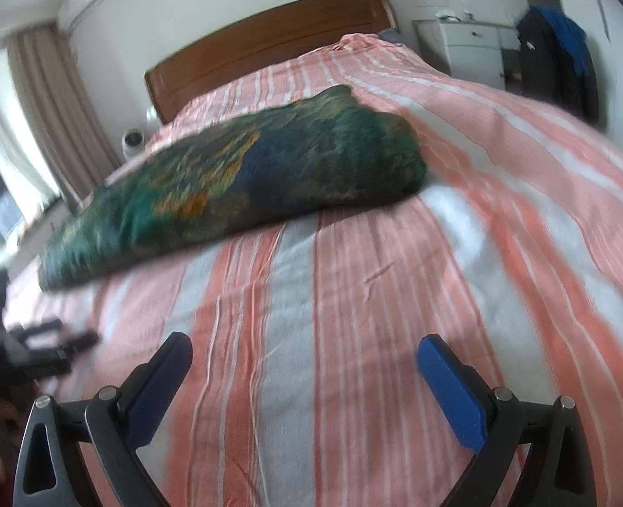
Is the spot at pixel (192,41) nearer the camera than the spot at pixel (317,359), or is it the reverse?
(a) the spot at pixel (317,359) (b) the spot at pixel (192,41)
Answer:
a
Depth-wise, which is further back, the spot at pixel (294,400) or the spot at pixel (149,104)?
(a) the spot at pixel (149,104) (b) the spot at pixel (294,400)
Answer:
a
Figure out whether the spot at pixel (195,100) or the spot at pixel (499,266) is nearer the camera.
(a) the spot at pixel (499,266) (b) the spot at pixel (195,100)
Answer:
a
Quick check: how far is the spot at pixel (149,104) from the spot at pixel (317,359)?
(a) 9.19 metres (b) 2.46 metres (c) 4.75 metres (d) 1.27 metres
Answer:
b
